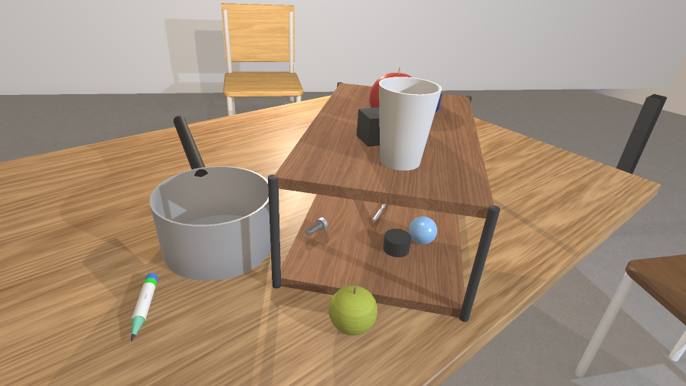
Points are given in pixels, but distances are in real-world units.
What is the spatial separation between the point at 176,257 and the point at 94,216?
23.5 centimetres

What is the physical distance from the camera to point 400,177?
1.707ft

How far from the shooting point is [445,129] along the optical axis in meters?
0.667

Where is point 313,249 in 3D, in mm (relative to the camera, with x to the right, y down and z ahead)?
(-45, 85, 641)

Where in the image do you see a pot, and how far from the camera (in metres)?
(211, 206), 0.714 metres

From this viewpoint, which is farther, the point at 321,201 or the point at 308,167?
the point at 321,201

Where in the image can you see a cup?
(405,119)

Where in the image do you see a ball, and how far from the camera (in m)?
[423, 230], 0.640 m

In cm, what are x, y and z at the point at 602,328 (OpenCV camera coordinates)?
(78.1, 40.6, 126.8)

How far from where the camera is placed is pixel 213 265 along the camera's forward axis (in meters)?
0.578

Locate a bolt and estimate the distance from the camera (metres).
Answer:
(318,226), 0.672 metres

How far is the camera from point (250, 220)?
0.572m

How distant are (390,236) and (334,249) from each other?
3.44 inches

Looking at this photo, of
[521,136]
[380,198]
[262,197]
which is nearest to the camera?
[380,198]

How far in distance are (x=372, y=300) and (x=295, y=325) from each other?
104mm

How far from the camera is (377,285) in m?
0.580

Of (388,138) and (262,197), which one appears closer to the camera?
(388,138)

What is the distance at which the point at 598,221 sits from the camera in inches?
30.74

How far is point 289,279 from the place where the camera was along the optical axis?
0.581 m

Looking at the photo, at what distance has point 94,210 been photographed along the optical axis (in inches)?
28.54

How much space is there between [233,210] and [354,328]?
1.082 ft
